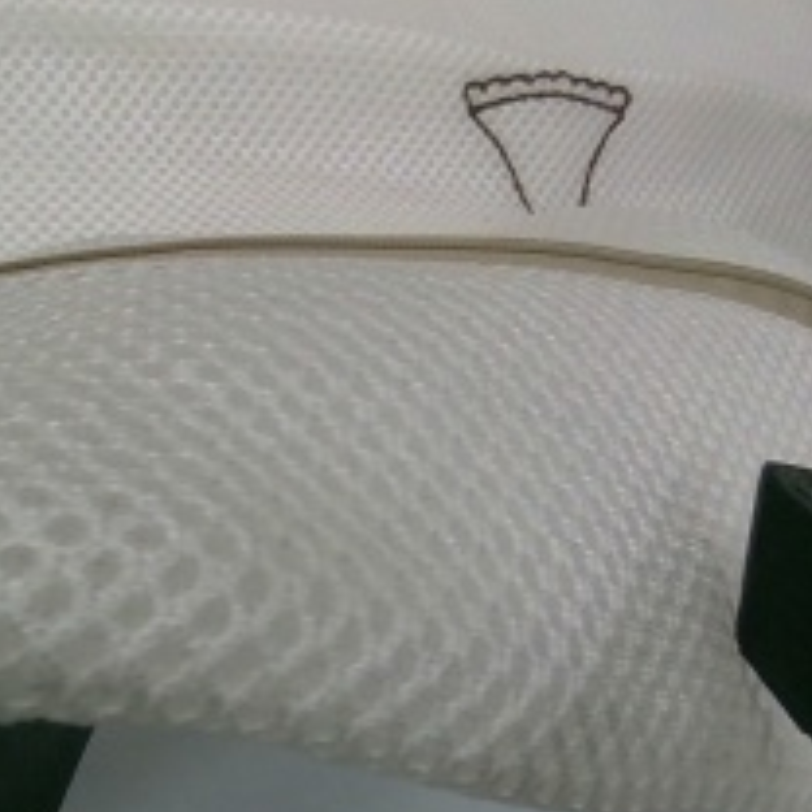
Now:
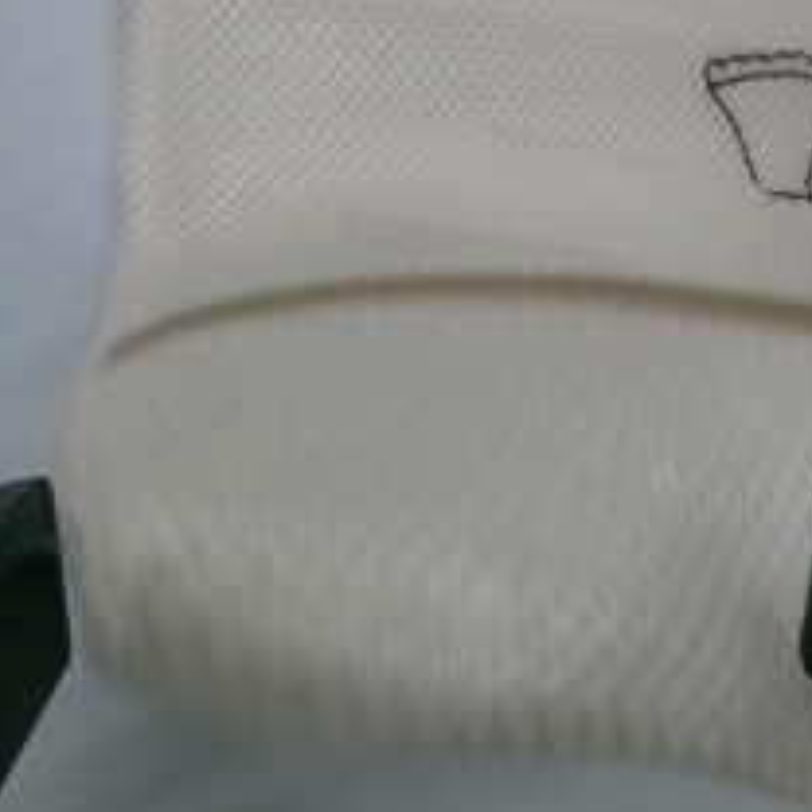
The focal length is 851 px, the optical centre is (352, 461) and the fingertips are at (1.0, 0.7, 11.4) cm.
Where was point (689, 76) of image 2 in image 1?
[446, 100]
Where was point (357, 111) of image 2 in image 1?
[74, 151]
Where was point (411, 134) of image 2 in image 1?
[138, 174]
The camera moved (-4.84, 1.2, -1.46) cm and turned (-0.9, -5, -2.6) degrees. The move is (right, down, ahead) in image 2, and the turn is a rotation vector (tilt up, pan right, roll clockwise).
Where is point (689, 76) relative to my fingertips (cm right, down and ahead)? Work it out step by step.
Same point in image 1: (446, 100)
Lens distortion: small
With the camera's turn undone = (446, 100) rotated by (0.9, 5, 2.6) degrees = (540, 85)
Parallax in x = 540 - 689 = -149 px
Pixels from centre = 540 - 352 = 188 px
Depth = (focal length · move right - pixels from centre · move ahead) / parallax = (851 · (-4.84) - 188 · (-1.46)) / (-149) = (-4118.84 - (-274.48)) / (-149) = -3844.36 / (-149) = 25.8 cm
Right of the camera ≈ 10.3 cm
Down from the camera ≈ -11.8 cm
From the fingertips = (right, down, depth) - fingertips = (10.3, -11.8, 25.8) - (1.0, 0.7, 11.4) = (9.3, -12.5, 14.4) cm
Between the fingers? no
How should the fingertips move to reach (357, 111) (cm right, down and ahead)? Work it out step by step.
Same point in image 1: (74, 151)
Lens distortion: small
With the camera's turn undone = (74, 151) rotated by (0.9, 5, 2.6) degrees = (167, 133)
Parallax in x = 167 - 357 = -190 px
Pixels from centre = 167 - 352 = -185 px
Depth = (focal length · move right - pixels from centre · move ahead) / parallax = (851 · (-4.84) - (-185) · (-1.46)) / (-190) = (-4118.84 - 270.1) / (-190) = -4388.94 / (-190) = 23.1 cm
Right of the camera = (x - centre x) · depth / focal length = (357 - 352) · 23.1 / 851 = 0.1 cm
Down from the camera = (y - centre y) · depth / focal length = (111 - 461) · 23.1 / 851 = -9.5 cm
From the fingertips = (right, down, depth) - fingertips = (0.1, -9.5, 23.1) - (1.0, 0.7, 11.4) = (-0.9, -10.2, 11.7) cm
Between the fingers? no
